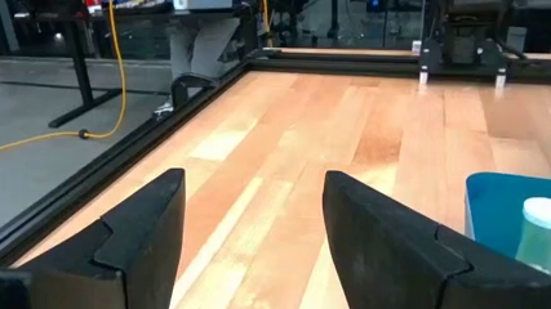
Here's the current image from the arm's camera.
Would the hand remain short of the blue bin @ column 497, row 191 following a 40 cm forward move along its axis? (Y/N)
N
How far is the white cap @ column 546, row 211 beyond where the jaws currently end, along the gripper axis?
About 121 mm.
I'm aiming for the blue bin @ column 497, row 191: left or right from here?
The blue bin @ column 497, row 191? right.
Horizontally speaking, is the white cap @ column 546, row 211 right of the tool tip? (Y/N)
Y
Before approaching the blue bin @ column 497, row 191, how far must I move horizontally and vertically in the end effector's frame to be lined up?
Move 188 mm right and 95 mm down.
